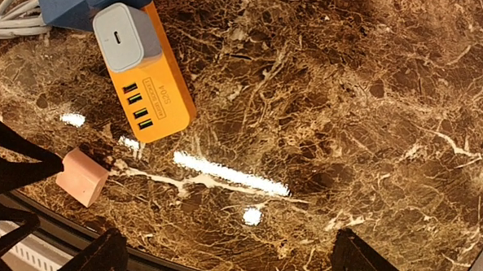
Q: Scanning the photo from its right edge to its left, does the centre come before or after the plug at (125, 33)?
A: before
Q: If you pull the plug toward the centre of the photo, on which side of it are you, left or right?
A: right
Q: Moving your eyes upward from the bottom of the picture, which do you hit first: the plug or the orange power strip?
A: the orange power strip
Q: With the least rotation, the arm should get the orange power strip off the edge of the image. Should the camera yaw left or right?
A: right
